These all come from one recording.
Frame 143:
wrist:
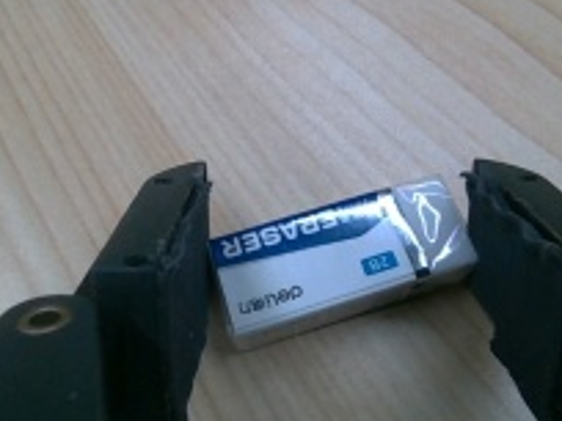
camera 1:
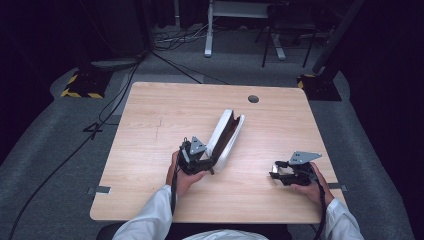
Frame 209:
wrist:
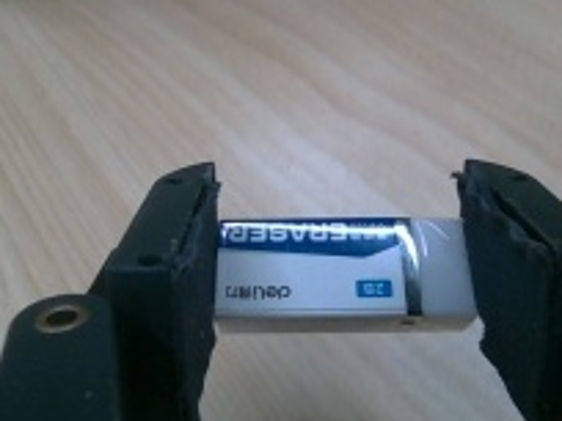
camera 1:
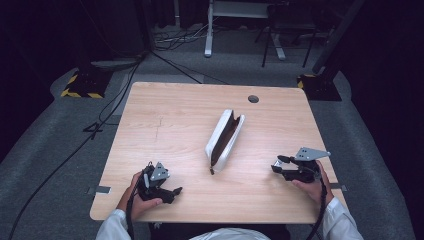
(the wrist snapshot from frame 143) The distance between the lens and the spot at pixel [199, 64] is 133 millimeters.
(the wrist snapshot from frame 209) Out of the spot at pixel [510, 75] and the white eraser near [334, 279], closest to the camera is the white eraser near [334, 279].
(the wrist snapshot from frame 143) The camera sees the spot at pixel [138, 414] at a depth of 70 millimeters.
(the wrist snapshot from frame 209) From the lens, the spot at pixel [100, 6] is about 213 millimeters away.
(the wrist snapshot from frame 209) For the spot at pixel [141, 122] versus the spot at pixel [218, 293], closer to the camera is the spot at pixel [218, 293].
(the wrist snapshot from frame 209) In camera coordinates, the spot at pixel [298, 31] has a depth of 204 millimeters.
